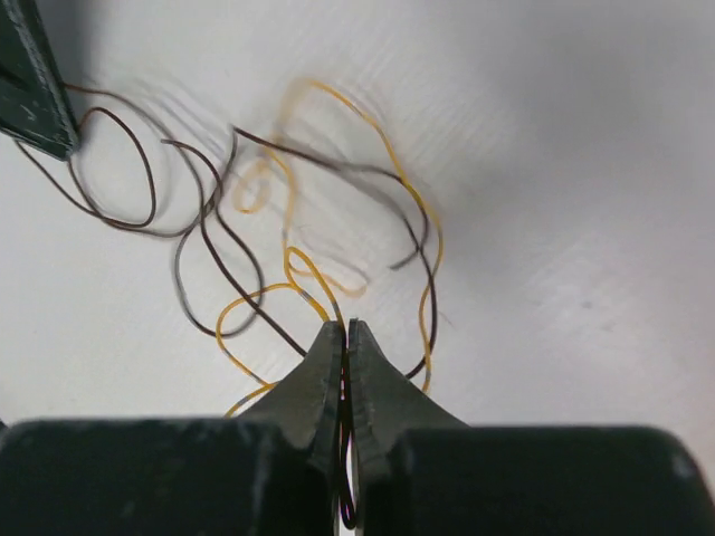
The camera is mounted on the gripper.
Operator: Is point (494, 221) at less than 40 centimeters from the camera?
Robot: Yes.
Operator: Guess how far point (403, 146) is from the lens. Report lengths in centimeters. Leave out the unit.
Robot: 19.2
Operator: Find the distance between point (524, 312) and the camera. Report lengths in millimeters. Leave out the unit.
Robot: 196
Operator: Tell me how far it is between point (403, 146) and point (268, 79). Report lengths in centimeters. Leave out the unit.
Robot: 6.3
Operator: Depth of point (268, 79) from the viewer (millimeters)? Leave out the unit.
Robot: 200
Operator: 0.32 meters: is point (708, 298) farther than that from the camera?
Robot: No.
